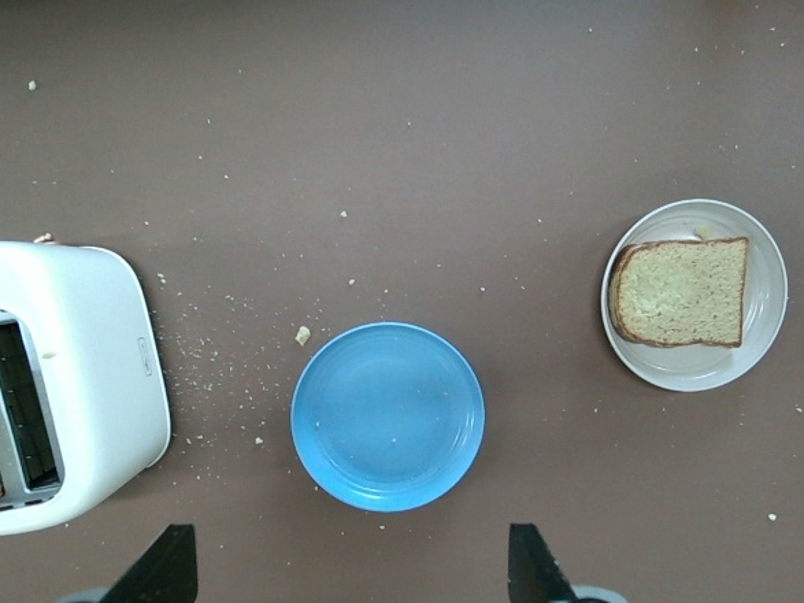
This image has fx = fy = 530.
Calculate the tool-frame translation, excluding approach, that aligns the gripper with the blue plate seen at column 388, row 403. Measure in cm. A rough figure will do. right 1 centimetre and down 4 centimetres
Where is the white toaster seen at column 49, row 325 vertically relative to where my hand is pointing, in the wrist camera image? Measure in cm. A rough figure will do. up 5 centimetres
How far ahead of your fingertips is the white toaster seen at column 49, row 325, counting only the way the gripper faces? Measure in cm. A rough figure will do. 23 centimetres
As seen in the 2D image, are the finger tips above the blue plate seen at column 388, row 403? no
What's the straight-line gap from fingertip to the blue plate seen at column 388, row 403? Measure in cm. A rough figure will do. 39 centimetres
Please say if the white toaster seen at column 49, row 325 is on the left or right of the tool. left
